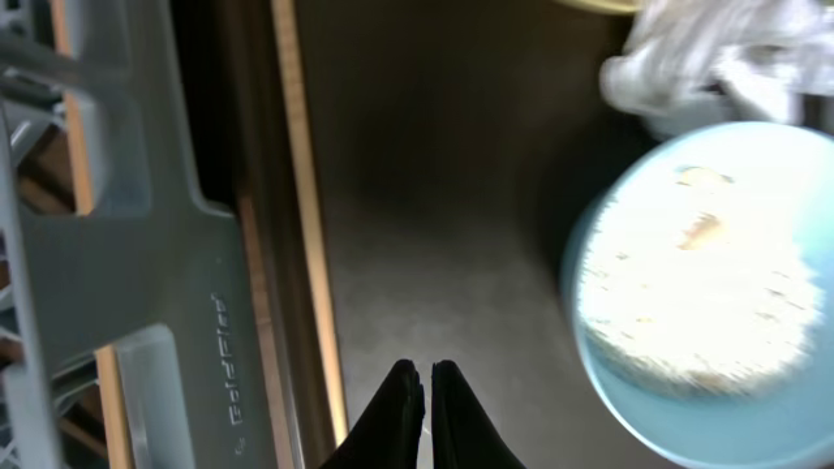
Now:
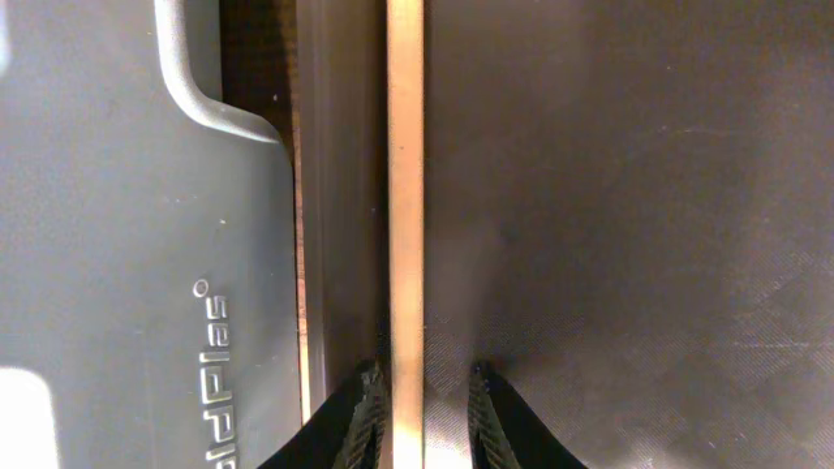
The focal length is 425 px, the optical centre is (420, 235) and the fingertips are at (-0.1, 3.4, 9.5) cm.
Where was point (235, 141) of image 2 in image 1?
[218, 218]
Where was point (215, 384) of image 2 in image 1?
[225, 347]
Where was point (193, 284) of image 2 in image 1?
[211, 293]
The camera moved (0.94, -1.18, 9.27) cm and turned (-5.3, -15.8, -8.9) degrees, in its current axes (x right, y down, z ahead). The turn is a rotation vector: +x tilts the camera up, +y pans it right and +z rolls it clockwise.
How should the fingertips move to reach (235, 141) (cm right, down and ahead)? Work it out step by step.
Same point in image 1: (218, 218)
Lens distortion: small
With the camera's turn undone = (218, 218) rotated by (5.3, 15.8, 8.9) degrees = (354, 161)
Parallax in x = 354 - 235 = 119 px
Pixels from centre = 354 - 420 = -66 px
Depth = (focal length × move right - pixels from centre × move ahead) / parallax = (425 × 0.94 - (-66) × 9.27) / 119 = (399.5 - (-611.82)) / 119 = 1011.32 / 119 = 8.5 cm
Right of the camera = (x - centre x) × depth / focal length = (235 - 420) × 8.5 / 425 = -3.7 cm
Down from the camera = (y - centre y) × depth / focal length = (141 - 235) × 8.5 / 425 = -1.9 cm
Offset = (right, down, depth) - fingertips = (-3.7, -1.9, 8.5) - (-0.1, 3.4, 9.5) = (-3.6, -5.3, -1.0) cm
Would closing now pinch that exact spot? no
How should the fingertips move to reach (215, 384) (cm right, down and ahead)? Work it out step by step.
Same point in image 1: (225, 347)
Lens distortion: small
With the camera's turn undone = (225, 347) rotated by (5.3, 15.8, 8.9) degrees = (345, 279)
Parallax in x = 345 - 215 = 130 px
Pixels from centre = 345 - 420 = -75 px
Depth = (focal length × move right - pixels from centre × move ahead) / parallax = (425 × 0.94 - (-75) × 9.27) / 130 = (399.5 - (-695.25)) / 130 = 1094.75 / 130 = 8.4 cm
Right of the camera = (x - centre x) × depth / focal length = (215 - 420) × 8.4 / 425 = -4.1 cm
Down from the camera = (y - centre y) × depth / focal length = (384 - 235) × 8.4 / 425 = 2.9 cm
Offset = (right, down, depth) - fingertips = (-4.1, 2.9, 8.4) - (-0.1, 3.4, 9.5) = (-4.0, -0.5, -1.1) cm
Would closing now pinch that exact spot? maybe
